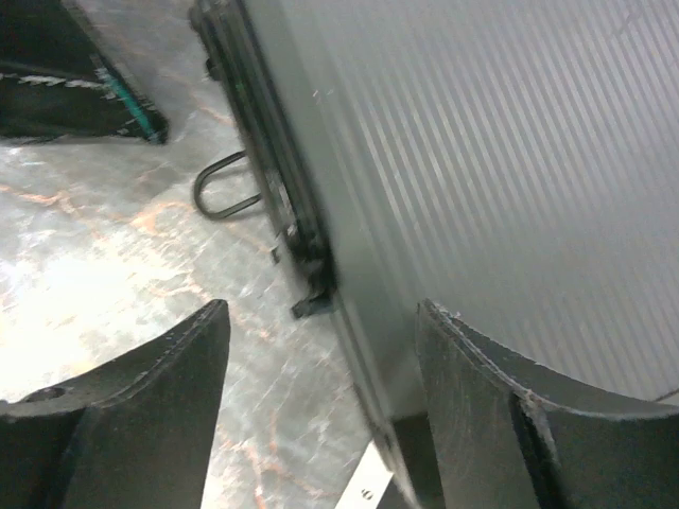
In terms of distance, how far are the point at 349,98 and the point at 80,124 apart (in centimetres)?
11.1

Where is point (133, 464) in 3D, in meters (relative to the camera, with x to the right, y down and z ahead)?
(-0.034, 0.035, 0.074)

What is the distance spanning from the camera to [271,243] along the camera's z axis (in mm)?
250

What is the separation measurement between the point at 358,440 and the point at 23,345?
0.178 metres

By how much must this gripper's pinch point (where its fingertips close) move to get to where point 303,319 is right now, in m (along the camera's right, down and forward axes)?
(-0.013, 0.018, 0.098)

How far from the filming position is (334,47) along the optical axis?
16.4 centimetres

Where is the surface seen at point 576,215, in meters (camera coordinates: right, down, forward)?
(0.087, -0.014, 0.171)

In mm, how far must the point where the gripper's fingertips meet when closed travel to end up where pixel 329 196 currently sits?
40

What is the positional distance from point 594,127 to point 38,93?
21.0cm

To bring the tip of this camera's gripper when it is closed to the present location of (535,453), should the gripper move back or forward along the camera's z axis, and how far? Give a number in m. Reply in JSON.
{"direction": "back", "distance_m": 0.084}

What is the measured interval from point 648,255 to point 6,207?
29.5cm

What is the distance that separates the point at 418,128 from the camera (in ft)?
0.542

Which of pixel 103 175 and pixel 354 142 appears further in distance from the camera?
pixel 103 175

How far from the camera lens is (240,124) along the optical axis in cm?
18.0

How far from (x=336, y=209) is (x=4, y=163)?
0.193 m

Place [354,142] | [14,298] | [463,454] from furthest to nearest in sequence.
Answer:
1. [14,298]
2. [354,142]
3. [463,454]

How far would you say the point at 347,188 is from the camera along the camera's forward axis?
0.524ft

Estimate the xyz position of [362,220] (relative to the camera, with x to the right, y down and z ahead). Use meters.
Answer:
(0.008, -0.012, 0.159)

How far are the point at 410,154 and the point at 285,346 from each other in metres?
0.128

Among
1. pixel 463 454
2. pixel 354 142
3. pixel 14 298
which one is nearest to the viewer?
pixel 463 454

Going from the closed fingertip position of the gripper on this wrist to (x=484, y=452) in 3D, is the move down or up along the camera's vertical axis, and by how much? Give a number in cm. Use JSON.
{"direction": "down", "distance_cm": 2.0}

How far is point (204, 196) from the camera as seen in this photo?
248mm

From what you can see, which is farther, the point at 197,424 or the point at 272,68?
the point at 272,68

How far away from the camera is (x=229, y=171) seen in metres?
0.252

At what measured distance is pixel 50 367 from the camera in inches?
8.88

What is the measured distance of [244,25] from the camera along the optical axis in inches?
6.46

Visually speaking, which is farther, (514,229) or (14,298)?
(14,298)
